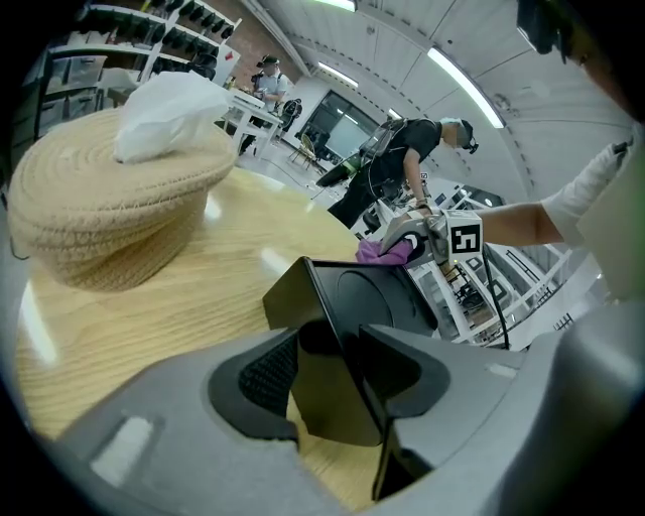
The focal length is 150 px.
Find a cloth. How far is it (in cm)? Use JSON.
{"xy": [397, 255], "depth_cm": 27.3}
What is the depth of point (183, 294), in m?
0.098
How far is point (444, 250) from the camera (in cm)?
23.4
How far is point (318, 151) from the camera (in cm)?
484.8
